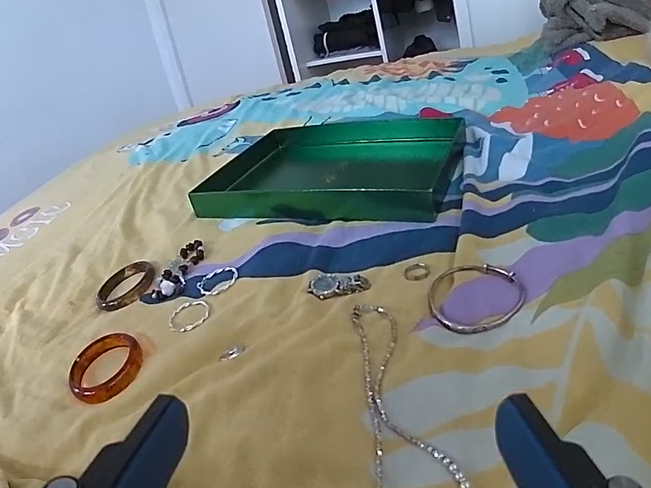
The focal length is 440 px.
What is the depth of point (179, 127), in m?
1.086
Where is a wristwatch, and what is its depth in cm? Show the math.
Position in the image: (327, 286)
Edge pixels: (307, 286), (370, 286)
Apparent size = 370 − 307 = 63 px
Actual size ≈ 5.4 cm
Depth = focal length × actual size ÷ apparent size = 440 × 5.4 ÷ 63 = 37.7 cm
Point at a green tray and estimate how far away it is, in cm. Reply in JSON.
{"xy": [390, 168], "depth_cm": 52.1}
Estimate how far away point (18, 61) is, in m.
1.467
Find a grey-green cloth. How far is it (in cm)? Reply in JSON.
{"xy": [579, 14], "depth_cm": 69.4}
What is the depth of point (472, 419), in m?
0.218
